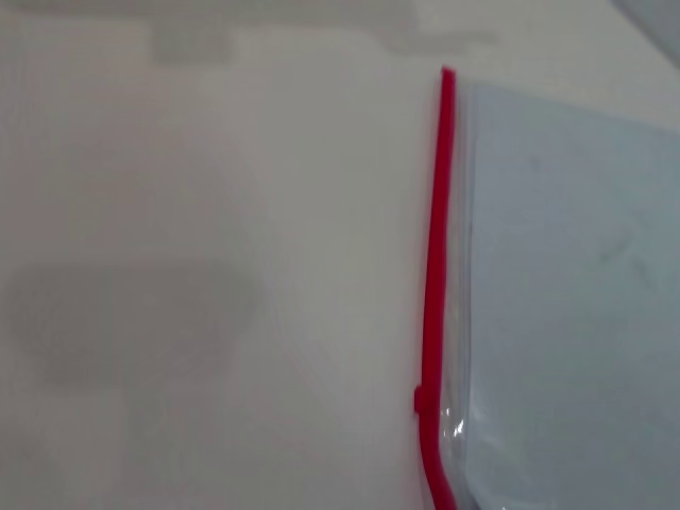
the spot at pixel column 508, row 390 depth:
10.7 in.
the spot at pixel column 472, row 318 range from camera:
11.4 in.
estimated depth of the spot at pixel column 506, row 174:
13.7 in.
